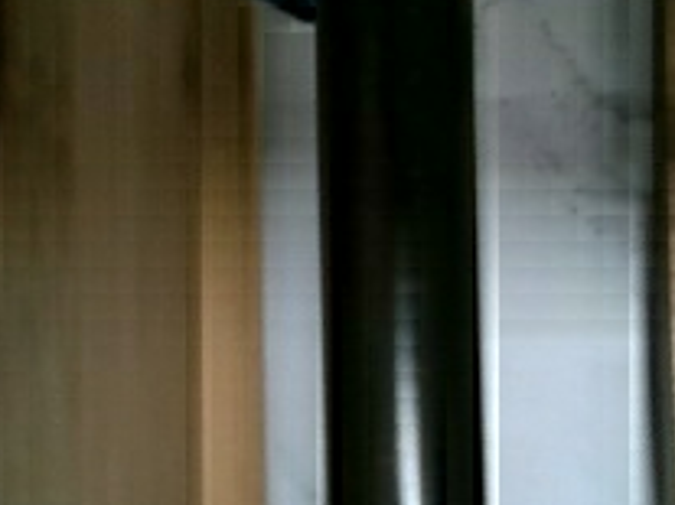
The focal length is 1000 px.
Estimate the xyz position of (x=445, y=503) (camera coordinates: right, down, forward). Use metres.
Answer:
(0.013, 0.031, 0.124)

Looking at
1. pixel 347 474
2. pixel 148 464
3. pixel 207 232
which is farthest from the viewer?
pixel 207 232

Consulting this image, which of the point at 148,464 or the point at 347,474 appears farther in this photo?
the point at 148,464

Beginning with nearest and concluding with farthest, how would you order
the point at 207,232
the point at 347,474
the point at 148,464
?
1. the point at 347,474
2. the point at 148,464
3. the point at 207,232

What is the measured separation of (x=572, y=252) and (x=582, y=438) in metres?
0.039

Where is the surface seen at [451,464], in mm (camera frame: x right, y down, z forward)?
(14, 27, 125)

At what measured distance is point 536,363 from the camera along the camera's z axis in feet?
0.690

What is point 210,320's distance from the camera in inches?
8.01

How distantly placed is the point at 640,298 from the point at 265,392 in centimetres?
8.2

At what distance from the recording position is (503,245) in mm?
214

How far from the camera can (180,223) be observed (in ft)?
0.622

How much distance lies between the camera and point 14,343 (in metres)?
0.119

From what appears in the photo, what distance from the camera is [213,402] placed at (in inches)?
8.02

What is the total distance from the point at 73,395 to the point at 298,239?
89 mm

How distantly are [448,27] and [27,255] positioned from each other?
6.0cm

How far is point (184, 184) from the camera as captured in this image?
7.60 inches

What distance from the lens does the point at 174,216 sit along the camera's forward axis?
18.7 cm

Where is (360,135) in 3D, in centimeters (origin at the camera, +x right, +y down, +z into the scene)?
(0.3, -1.5, 12.8)

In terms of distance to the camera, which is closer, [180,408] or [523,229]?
[180,408]

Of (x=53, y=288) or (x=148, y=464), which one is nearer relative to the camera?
(x=53, y=288)

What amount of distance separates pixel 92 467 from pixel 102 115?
52mm

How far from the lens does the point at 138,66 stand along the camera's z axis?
0.170 metres

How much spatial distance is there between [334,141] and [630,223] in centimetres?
10.1
